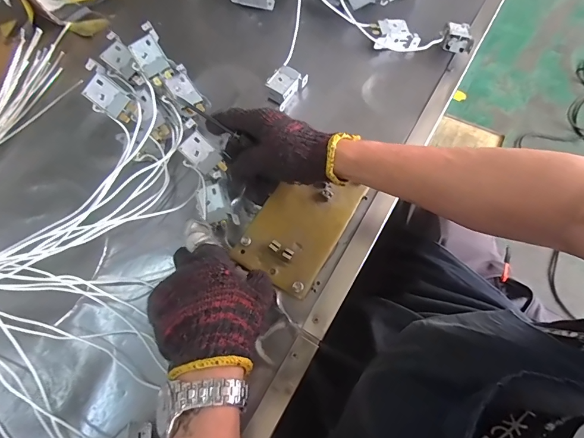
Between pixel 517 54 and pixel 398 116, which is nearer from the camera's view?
pixel 398 116

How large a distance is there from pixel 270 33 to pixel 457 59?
28.0cm

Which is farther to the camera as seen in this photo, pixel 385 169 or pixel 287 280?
pixel 287 280

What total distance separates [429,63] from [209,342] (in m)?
0.49

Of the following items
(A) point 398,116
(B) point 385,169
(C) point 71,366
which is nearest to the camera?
(B) point 385,169

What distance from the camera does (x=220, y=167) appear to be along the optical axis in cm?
42.4

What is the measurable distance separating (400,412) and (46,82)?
0.59 meters

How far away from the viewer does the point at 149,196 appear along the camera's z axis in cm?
44.0

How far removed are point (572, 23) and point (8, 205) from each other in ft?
6.69

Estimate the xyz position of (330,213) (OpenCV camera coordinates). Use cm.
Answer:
(4.7, -0.7, 44.1)

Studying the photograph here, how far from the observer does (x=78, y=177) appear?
1.524ft

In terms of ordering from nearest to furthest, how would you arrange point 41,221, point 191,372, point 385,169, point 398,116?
point 191,372 → point 385,169 → point 41,221 → point 398,116

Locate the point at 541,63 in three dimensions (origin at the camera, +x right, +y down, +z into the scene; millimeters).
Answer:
(978, -608, 1419)

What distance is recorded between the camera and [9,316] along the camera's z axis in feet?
1.24

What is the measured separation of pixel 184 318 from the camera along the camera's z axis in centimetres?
30.0

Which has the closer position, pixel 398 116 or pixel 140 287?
pixel 140 287

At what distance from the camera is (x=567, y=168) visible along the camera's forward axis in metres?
0.29

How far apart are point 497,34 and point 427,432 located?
5.834 feet

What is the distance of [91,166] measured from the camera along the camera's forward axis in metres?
0.47

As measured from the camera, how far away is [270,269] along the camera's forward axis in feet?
1.36

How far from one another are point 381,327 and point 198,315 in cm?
27.2

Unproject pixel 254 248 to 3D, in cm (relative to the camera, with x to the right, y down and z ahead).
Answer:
(-4.3, 3.4, 42.0)

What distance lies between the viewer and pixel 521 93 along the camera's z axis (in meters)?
1.44
